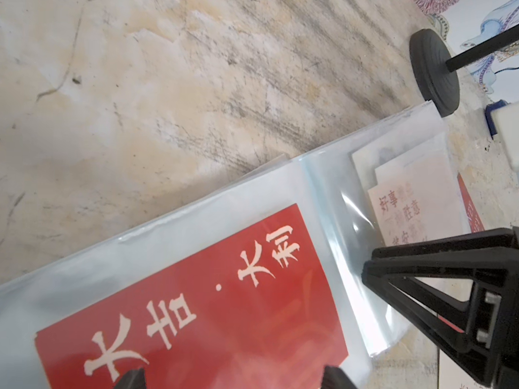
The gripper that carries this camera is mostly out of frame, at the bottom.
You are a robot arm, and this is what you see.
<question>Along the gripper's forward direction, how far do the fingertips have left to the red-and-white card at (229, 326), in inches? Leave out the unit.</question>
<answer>1.9</answer>
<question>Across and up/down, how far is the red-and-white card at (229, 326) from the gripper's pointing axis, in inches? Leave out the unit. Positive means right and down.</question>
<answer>[-0.1, 1.1]</answer>
